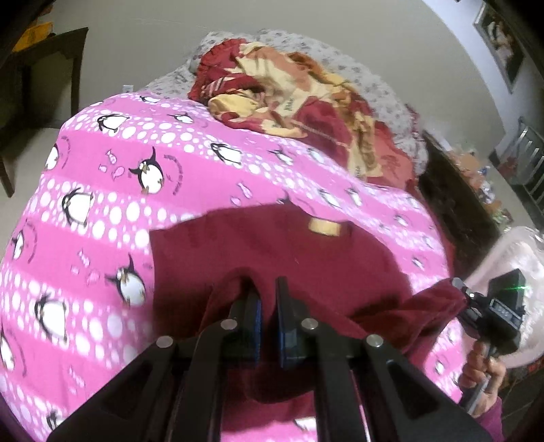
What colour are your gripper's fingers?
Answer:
Your gripper's fingers are black.
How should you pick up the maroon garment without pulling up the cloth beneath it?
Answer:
Pinch only a raised fold of the maroon fabric and lift it slowly.
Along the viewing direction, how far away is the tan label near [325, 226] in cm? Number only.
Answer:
29.1
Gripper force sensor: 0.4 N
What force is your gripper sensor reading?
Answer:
Your gripper force sensor reads 0.4 N.
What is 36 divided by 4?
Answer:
Nine
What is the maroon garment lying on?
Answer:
A pink penguin-patterned blanket
